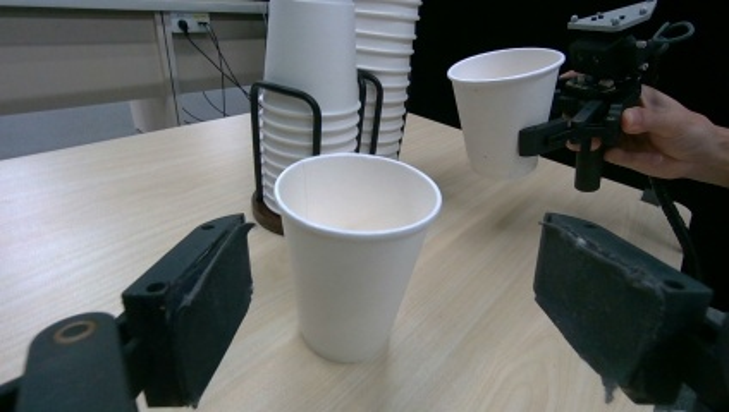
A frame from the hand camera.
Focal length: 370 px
gripper opening for the white paper cup at 358,249	2.8in.
real length of the white paper cup at 358,249	4.7in.
viewer distance to the white paper cup at 358,249	6.6in.
